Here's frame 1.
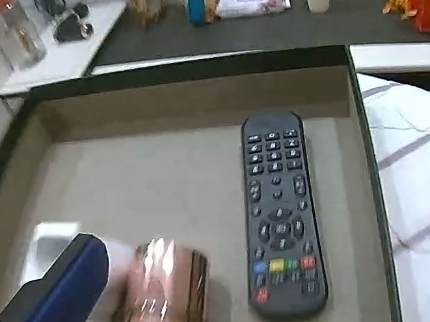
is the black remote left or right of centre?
right
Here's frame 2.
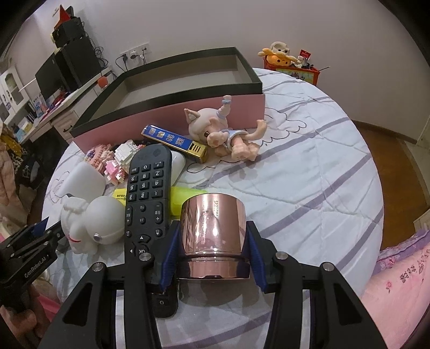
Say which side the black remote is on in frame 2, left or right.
left
